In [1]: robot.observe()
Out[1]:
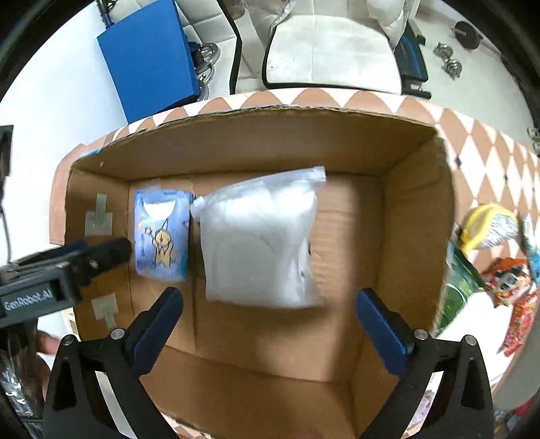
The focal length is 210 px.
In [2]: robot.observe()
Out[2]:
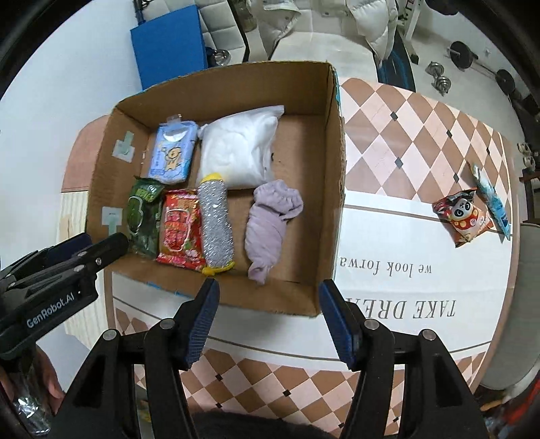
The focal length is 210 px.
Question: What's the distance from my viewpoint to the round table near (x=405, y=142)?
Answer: Looks like 0.247 meters.

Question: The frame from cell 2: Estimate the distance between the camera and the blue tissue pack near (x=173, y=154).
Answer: Estimated at 0.272 meters.

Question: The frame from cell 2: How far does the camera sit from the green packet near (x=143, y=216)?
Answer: Close to 0.264 meters.

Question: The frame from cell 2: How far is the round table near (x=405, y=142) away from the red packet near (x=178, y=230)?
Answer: Roughly 0.355 meters in a straight line.

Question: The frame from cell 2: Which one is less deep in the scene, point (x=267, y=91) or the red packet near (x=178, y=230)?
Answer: It's point (x=267, y=91).

